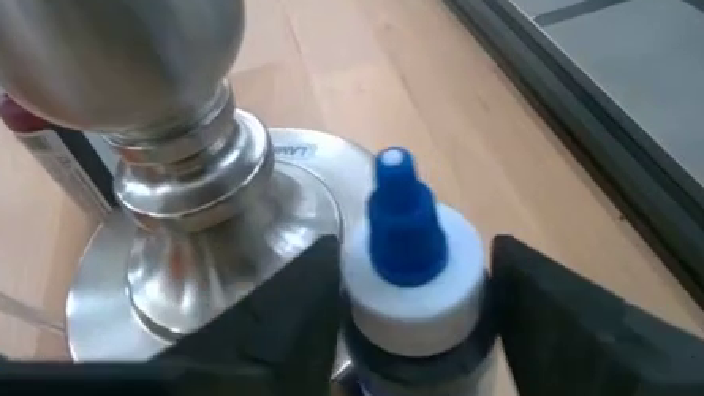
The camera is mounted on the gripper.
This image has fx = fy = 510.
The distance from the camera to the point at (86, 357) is 16 centimetres.
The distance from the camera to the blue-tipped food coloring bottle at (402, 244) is 8 centimetres.
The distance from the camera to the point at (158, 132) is 12 centimetres.
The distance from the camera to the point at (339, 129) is 27 centimetres.
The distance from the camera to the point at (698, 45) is 150 centimetres.
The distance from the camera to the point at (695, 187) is 19 centimetres.
